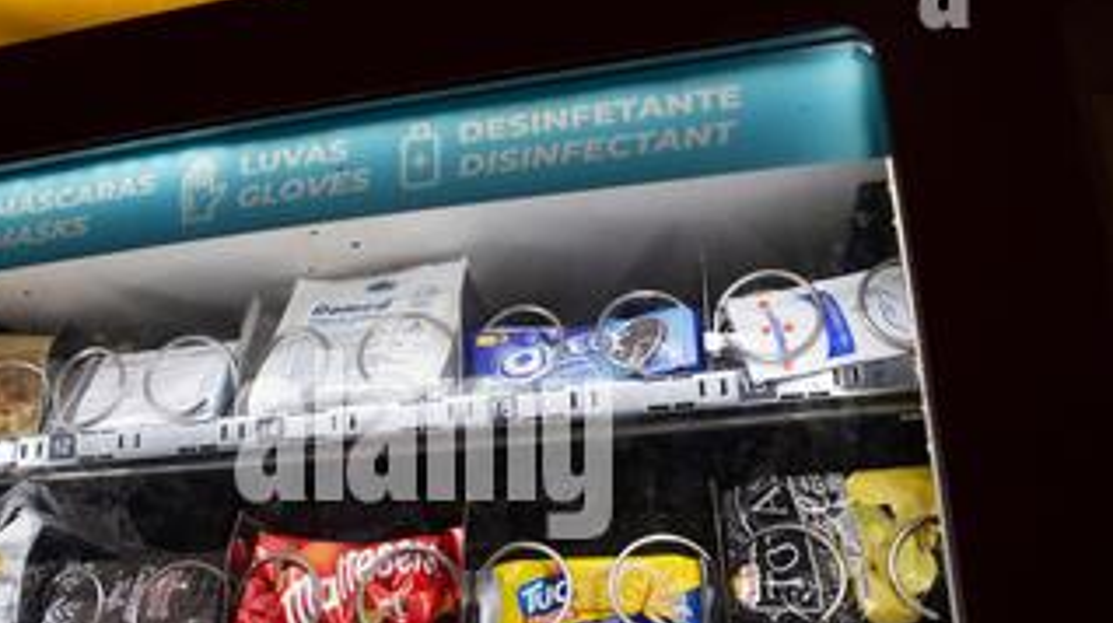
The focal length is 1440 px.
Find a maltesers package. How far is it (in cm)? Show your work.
Position in the image: (337, 586)
Endpoints: (239, 603), (460, 582)
Size in pixels = √((460 - 239)² + (603 - 582)²) = 222 px
Physical size ≈ 12.1 cm
Distance from the camera = focal length · physical size / size in pixels = 1440 · 12.1 / 222 = 78.5 cm
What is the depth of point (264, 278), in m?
0.862
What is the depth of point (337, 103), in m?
0.630
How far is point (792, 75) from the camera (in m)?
0.600
